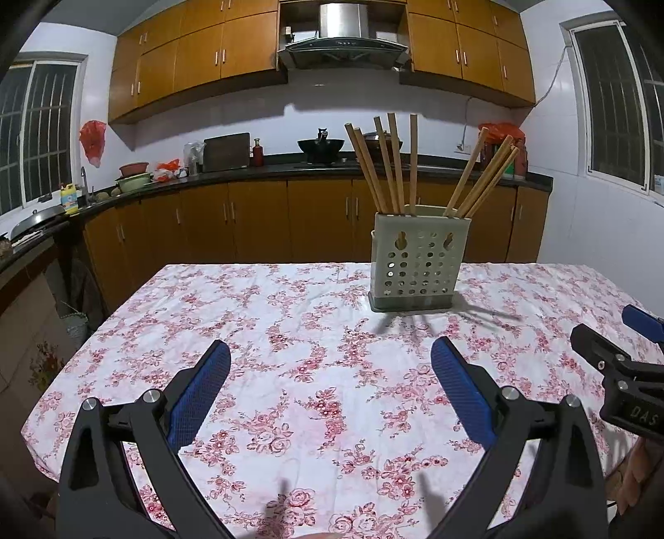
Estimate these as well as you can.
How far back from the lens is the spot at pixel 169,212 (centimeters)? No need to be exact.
about 150 cm
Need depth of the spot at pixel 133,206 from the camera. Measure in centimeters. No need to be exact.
about 138 cm
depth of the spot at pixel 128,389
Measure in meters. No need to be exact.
about 0.20 m
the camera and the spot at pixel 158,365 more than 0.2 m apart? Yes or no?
yes
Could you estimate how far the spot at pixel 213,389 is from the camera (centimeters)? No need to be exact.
about 9 cm
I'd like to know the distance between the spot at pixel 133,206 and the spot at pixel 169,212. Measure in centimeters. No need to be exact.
about 31 cm
